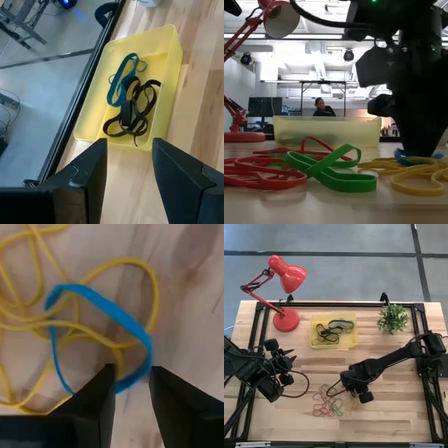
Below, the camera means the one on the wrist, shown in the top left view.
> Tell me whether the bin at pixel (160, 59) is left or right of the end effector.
Right
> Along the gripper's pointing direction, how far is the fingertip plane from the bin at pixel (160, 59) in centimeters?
~38.1 cm
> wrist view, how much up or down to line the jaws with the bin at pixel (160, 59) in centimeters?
1.5 cm up
